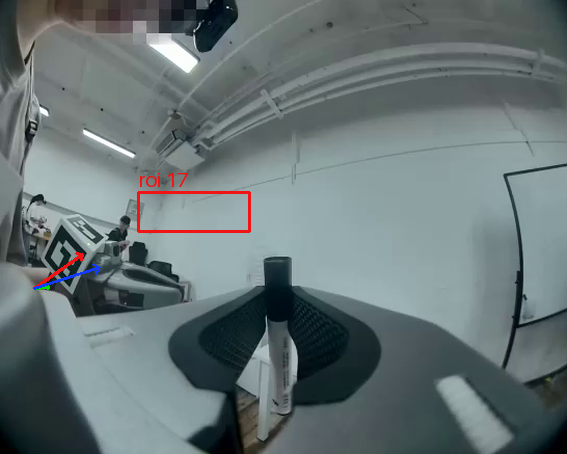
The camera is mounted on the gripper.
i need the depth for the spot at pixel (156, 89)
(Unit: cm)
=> 127
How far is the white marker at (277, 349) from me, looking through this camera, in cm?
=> 10
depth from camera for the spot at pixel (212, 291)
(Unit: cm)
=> 188
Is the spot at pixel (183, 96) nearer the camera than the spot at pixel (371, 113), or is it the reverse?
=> spot at pixel (371, 113)
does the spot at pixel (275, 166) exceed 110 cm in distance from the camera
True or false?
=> True
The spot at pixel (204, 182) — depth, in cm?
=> 260
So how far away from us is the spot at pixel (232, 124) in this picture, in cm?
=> 165
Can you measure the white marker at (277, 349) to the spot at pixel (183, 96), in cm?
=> 261
